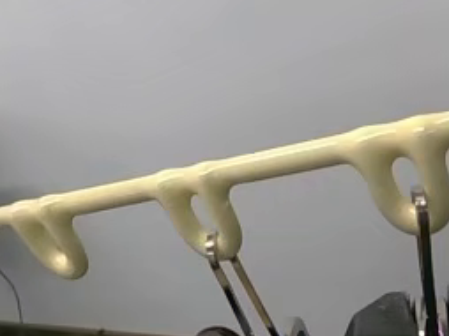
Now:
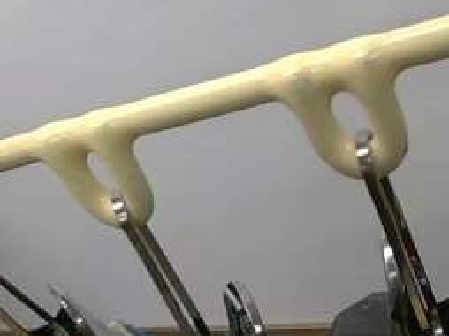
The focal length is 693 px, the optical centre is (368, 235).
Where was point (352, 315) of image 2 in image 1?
on the gripper
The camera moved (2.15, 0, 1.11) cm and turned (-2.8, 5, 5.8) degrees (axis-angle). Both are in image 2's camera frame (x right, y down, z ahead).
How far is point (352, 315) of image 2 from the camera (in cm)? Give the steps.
Match in image 1: it moves with the camera, so can't triangulate
Depth by eye ≈ 8.8 cm
